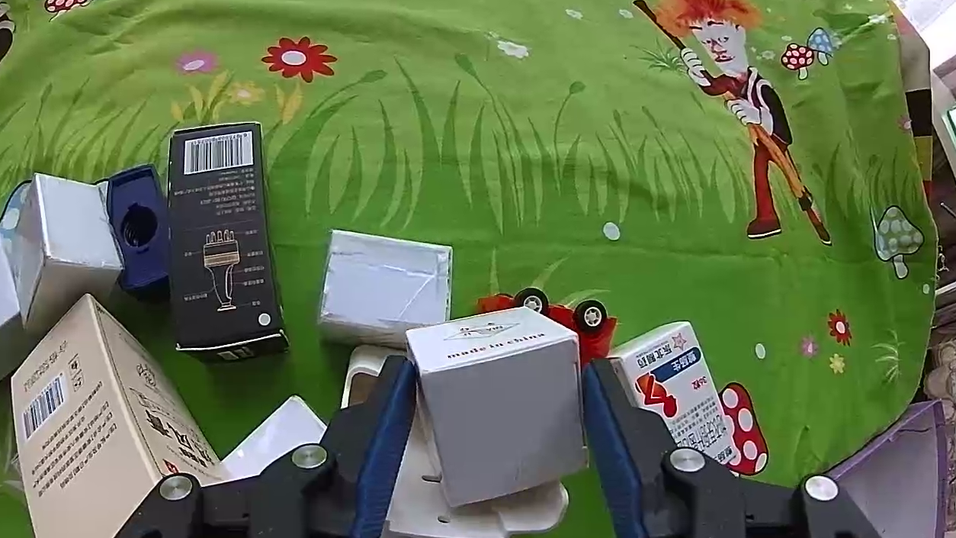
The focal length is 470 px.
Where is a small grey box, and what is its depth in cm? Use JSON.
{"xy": [499, 403], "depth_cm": 10.7}
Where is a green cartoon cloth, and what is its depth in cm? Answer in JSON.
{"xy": [504, 98], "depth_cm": 25.4}
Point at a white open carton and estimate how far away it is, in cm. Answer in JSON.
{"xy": [481, 510], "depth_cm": 11.2}
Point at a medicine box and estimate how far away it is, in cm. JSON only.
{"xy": [680, 396], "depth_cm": 17.5}
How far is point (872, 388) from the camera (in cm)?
27.8
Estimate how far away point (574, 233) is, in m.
0.23
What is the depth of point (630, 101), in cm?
28.9
